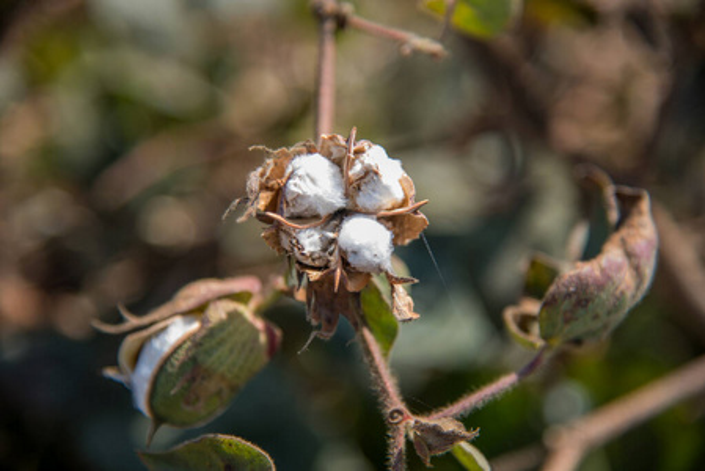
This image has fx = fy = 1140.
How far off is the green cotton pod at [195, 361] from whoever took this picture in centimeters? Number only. 28.3
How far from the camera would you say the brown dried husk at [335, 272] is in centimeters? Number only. 25.2
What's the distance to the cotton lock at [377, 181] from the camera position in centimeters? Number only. 25.2
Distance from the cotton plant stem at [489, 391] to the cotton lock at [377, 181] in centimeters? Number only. 6.6
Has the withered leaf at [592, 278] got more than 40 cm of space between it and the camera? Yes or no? no
